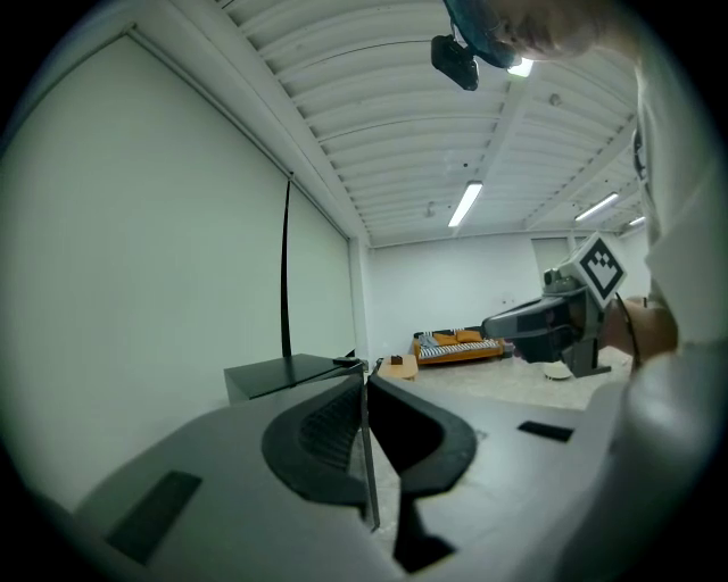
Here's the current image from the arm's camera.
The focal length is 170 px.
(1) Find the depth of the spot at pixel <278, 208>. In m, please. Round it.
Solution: I'd say 1.32 m.
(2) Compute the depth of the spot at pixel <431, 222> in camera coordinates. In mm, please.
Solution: Roughly 3427 mm from the viewpoint.
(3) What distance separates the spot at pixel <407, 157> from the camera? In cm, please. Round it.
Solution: About 171 cm from the camera.
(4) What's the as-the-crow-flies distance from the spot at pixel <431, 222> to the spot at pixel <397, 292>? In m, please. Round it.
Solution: Close to 1.77 m.
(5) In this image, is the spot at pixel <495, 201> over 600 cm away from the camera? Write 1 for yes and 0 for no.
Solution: 0
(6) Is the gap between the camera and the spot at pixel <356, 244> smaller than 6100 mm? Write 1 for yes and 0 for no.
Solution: 1
